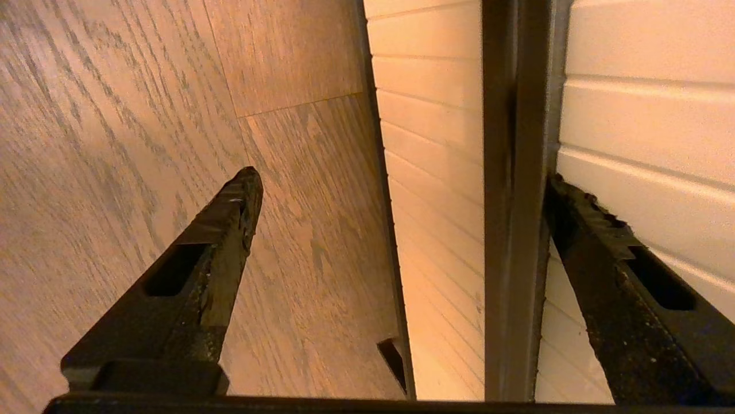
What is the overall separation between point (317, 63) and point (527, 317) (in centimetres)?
27.5

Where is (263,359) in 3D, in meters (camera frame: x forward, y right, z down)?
(0.432, -0.124, 0.176)

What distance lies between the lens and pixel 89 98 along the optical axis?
10.92 inches

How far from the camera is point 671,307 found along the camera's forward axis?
3.15 inches

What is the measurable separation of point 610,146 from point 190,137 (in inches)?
12.08

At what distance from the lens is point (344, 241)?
413 mm

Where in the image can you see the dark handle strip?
(511, 202)

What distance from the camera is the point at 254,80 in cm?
31.5

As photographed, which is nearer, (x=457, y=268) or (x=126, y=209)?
(x=457, y=268)

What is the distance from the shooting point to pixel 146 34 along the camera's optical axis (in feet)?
0.906

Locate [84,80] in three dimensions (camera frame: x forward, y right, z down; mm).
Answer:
(272, -212, -95)

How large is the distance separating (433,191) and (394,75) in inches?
2.85

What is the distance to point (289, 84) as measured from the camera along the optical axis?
328 mm

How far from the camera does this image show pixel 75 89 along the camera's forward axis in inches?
10.74

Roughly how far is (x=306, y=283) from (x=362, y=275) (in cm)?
6.8

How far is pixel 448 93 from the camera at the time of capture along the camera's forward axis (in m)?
0.171

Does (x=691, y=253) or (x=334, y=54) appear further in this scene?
(x=334, y=54)

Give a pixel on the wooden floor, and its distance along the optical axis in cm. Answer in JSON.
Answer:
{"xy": [144, 115], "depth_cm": 29.5}

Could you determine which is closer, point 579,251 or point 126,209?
point 579,251
